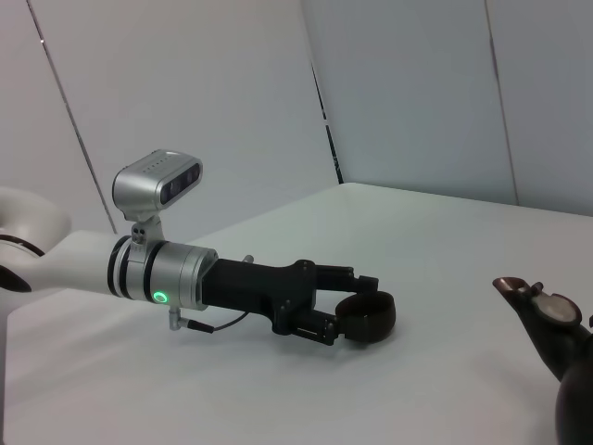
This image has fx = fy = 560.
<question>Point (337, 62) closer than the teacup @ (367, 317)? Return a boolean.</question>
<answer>false</answer>
